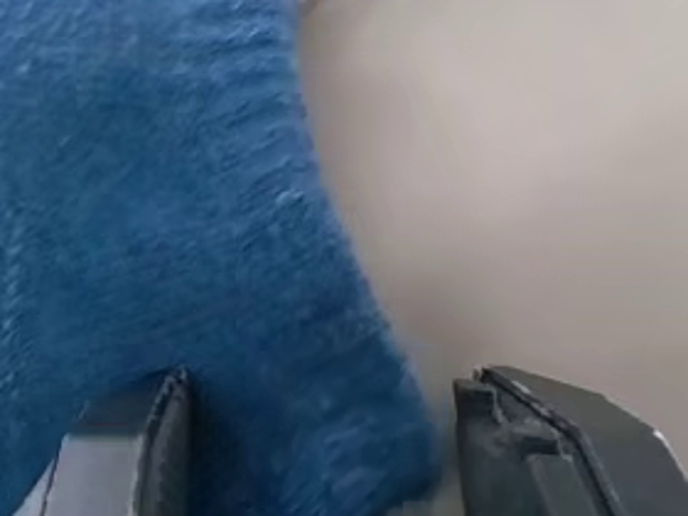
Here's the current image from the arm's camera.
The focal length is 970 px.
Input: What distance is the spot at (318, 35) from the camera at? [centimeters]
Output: 13.6
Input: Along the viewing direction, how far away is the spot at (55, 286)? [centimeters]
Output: 9.7
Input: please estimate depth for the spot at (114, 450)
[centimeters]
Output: 7.4
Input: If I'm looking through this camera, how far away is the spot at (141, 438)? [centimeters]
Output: 7.6
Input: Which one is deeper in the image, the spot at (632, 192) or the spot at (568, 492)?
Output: spot at (632, 192)
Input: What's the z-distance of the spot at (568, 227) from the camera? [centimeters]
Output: 11.6
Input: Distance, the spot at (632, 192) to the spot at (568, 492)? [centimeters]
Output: 5.6
